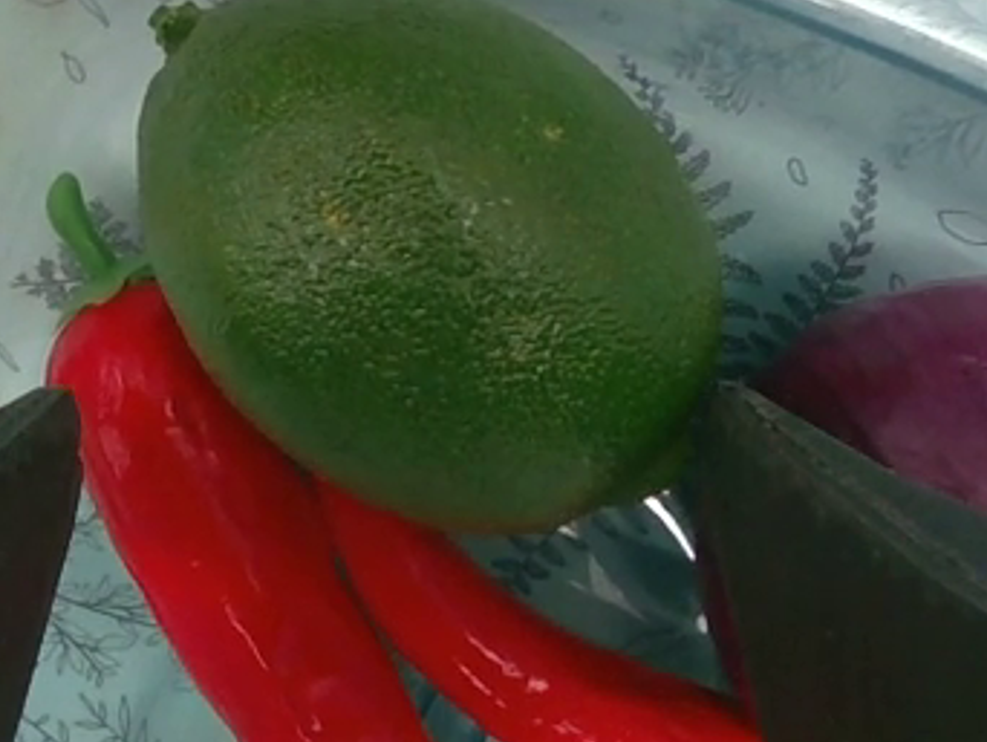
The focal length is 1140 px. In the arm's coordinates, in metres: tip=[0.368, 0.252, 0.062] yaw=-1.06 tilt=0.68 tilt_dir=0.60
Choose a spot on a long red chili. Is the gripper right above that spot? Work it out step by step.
Long red chili: pixel (624, 734)
Spot straight below the gripper: (388, 415)
Error right in the picture ≈ 0.035 m
Error up in the picture ≈ -0.054 m
Picture right, in the arm's axes = (cos(yaw), sin(yaw)) = (cos(-1.06), sin(-1.06)) = (0.489, -0.872)
Picture up, in the arm's axes = (-sin(yaw), cos(yaw)) = (0.872, 0.489)
Move = error right × picture right + error up × picture up = 0.035 × (0.489, -0.872) + (-0.054) × (0.872, 0.489) = (-0.030, -0.057) m
Goal = tip + move = (0.368, 0.252) + (-0.030, -0.057) = (0.338, 0.195) m
Distance to move = √((-0.030)² + (-0.057)²) = 0.064 m
Lined up (within 0.02 m)? 0.064 ≥ 0.02, so no
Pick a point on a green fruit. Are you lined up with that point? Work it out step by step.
Green fruit: pixel (434, 255)
Spot straight below the gripper: (388, 415)
Error right in the picture ≈ 0.007 m
Error up in the picture ≈ 0.025 m
Picture right, in the arm's axes = (cos(yaw), sin(yaw)) = (cos(-1.06), sin(-1.06)) = (0.489, -0.872)
Picture up, in the arm's axes = (-sin(yaw), cos(yaw)) = (0.872, 0.489)
Move = error right × picture right + error up × picture up = 0.007 × (0.489, -0.872) + 0.025 × (0.872, 0.489) = (0.025, 0.006) m
Goal = tip + move = (0.368, 0.252) + (0.025, 0.006) = (0.393, 0.258) m
Distance to move = √(0.025² + 0.006²) = 0.026 m
Lined up (within 0.02 m)? 0.026 ≥ 0.02, so no
